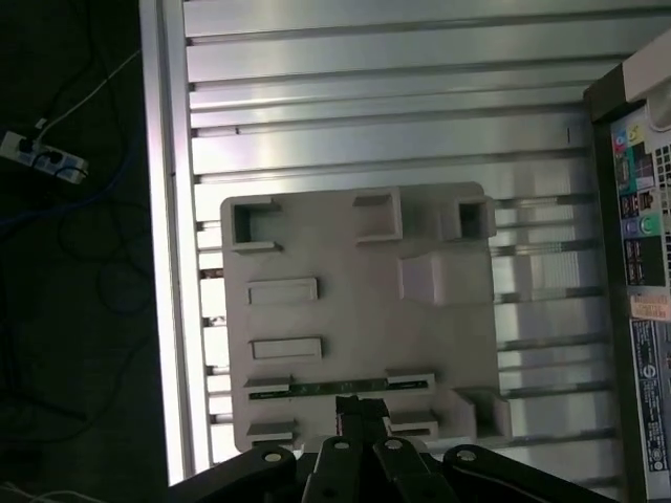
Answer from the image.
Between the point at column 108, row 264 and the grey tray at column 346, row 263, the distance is 1.041 metres.
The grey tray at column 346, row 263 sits 0.337 metres from the camera.
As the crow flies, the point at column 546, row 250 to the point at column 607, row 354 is 0.101 metres.
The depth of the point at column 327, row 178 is 0.348 metres.
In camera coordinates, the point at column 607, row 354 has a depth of 0.345 metres.
